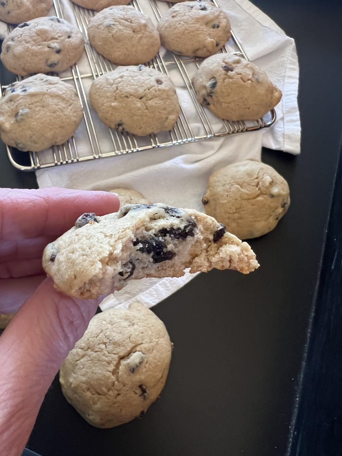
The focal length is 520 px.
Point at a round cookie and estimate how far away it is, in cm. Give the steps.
Location: (117, 366)
Endpoints: (84, 419), (151, 311)
Size in pixels = √((151 - 84)² + (419 - 311)²) = 127 px
Real size ≈ 6.6 cm
Distance from the camera = focal length · real size / size in pixels = 520 · 6.6 / 127 = 27.0 cm
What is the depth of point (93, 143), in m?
0.36
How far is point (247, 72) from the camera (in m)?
0.37
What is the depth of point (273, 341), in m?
0.31
